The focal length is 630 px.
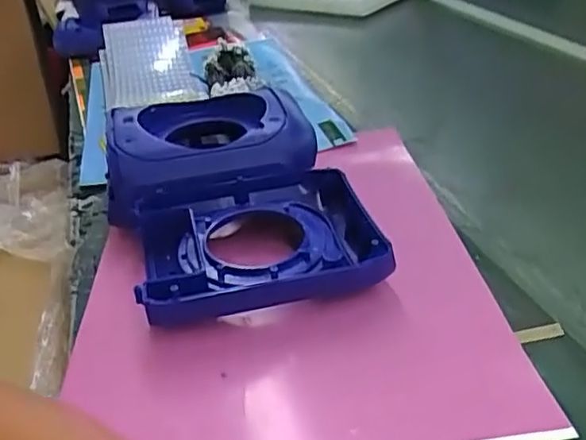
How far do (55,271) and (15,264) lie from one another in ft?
0.41

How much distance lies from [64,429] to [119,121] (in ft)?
1.59

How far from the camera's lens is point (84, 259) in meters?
0.66

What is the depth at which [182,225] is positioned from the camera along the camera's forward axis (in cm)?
63.8

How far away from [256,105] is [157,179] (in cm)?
17.0

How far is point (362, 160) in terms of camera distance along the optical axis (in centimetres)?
85.6

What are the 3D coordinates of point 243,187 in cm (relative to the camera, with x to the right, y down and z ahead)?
(-5.3, -3.5, 66.9)

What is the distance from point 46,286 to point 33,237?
0.463 feet

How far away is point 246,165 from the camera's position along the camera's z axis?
670 millimetres

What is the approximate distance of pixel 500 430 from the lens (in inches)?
17.21

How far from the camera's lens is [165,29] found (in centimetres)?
137.1

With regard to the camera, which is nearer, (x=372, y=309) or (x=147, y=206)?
(x=372, y=309)

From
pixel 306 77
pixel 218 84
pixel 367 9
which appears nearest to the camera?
pixel 218 84

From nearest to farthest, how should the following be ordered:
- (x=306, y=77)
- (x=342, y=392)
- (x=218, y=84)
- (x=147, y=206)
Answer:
(x=342, y=392)
(x=147, y=206)
(x=218, y=84)
(x=306, y=77)

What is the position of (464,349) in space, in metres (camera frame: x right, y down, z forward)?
(0.138, 0.104, 0.504)

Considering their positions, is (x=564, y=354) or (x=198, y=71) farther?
(x=198, y=71)

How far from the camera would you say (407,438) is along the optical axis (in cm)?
43.3

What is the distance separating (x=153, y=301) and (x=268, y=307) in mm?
101

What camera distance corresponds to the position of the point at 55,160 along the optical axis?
1727 millimetres

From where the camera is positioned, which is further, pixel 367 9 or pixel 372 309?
pixel 367 9

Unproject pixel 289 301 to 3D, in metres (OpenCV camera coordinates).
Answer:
(-0.003, 0.071, 0.550)

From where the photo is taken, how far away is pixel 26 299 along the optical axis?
1.39 meters

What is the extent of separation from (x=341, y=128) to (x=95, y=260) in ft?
1.49
